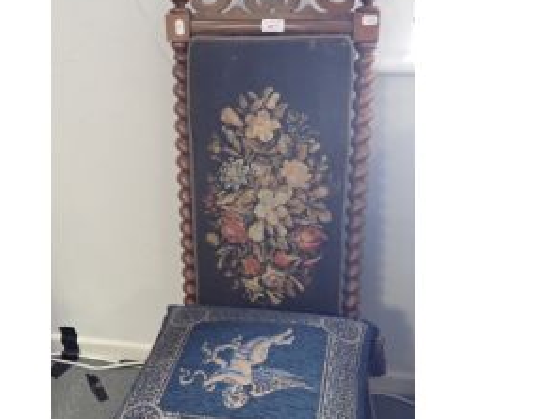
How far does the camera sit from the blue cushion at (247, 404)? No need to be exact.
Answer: 149 cm.
